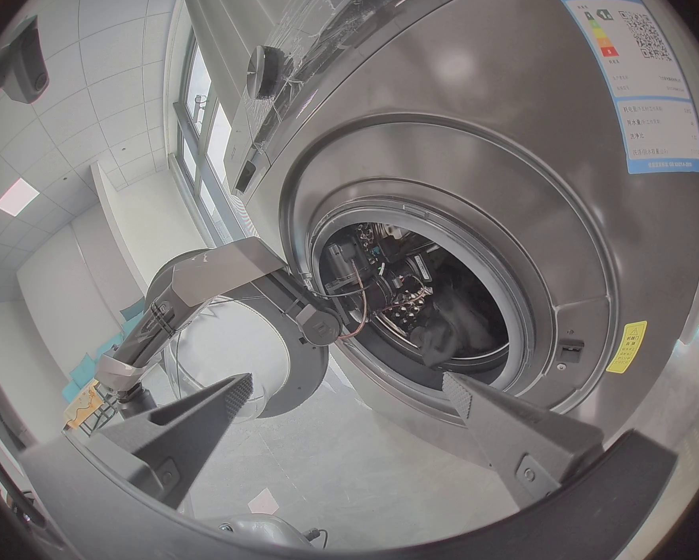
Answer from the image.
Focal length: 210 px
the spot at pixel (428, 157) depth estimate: 11.9 centimetres
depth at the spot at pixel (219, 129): 149.2 centimetres
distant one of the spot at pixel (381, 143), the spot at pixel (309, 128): The spot at pixel (309, 128)
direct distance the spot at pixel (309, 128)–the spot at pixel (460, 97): 13.2 centimetres
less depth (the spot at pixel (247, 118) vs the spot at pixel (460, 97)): The spot at pixel (460, 97)
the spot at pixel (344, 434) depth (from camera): 59.0 centimetres
